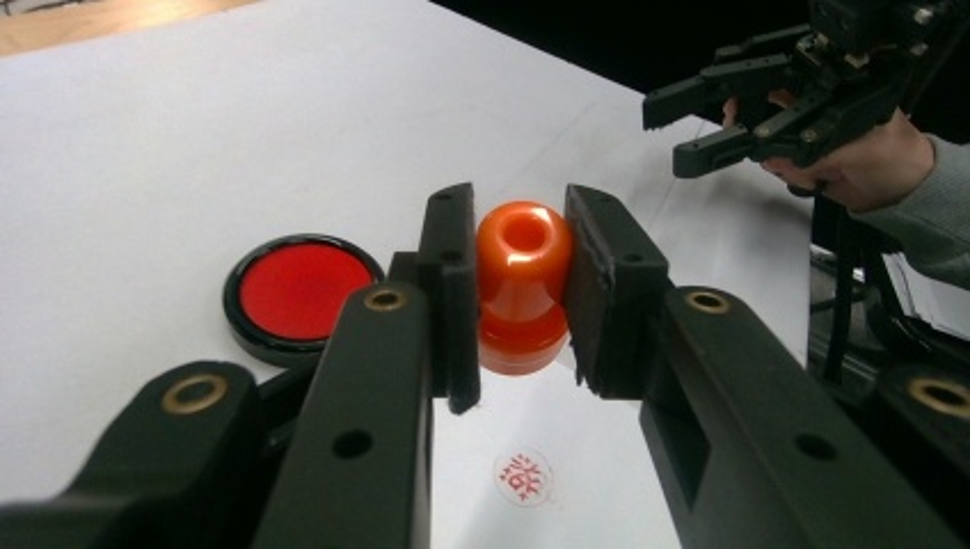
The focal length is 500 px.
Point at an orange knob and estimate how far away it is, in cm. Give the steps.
Location: (522, 232)
Edge pixels: (523, 202), (523, 374)
Apparent size = 374 - 202 = 172 px
True size ≈ 3.8 cm
Depth = focal length · true size / apparent size = 500 · 3.8 / 172 = 11.0 cm
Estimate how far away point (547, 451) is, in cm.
20.1
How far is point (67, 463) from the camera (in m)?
0.161
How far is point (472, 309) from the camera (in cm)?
8.2
